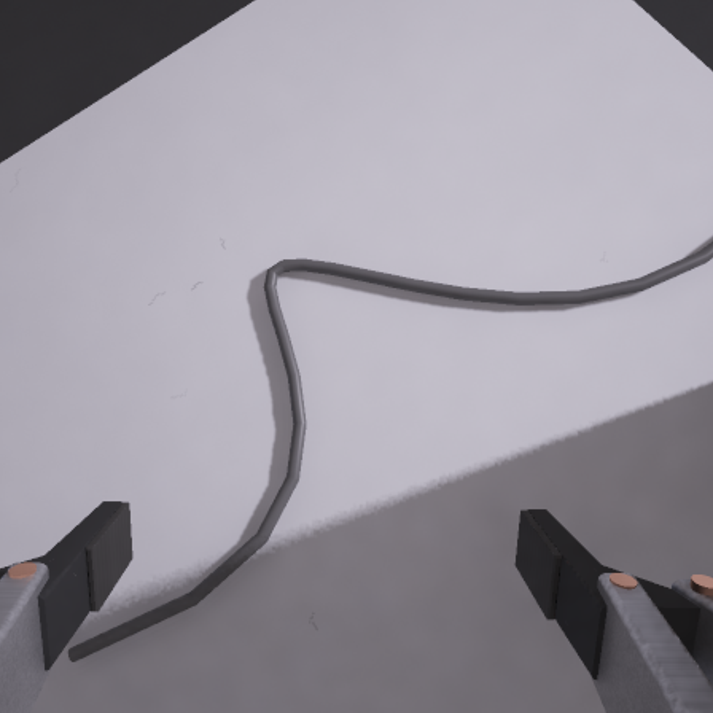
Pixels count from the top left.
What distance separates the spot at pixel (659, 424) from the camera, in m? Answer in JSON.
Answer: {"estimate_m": 0.16}
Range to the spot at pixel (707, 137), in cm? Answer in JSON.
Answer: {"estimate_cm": 18}
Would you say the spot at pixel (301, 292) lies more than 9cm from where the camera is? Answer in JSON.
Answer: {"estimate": true}
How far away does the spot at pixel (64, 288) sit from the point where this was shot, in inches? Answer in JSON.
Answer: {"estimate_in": 7}
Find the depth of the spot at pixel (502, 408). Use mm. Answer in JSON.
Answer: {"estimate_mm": 165}
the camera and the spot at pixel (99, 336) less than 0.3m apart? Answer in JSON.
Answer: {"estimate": true}
